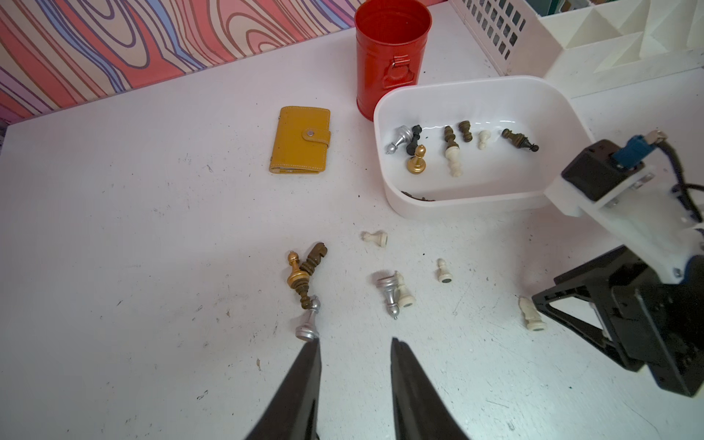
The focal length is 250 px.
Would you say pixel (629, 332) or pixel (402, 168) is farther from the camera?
pixel (402, 168)

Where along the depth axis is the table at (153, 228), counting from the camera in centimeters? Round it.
33

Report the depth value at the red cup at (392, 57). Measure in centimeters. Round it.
29

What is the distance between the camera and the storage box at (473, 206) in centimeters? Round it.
27

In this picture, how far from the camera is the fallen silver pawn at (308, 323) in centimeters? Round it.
26

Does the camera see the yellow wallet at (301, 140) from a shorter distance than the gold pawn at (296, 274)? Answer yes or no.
no

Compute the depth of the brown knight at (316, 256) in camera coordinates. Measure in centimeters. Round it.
29

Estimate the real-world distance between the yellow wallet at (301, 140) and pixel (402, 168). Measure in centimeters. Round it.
15

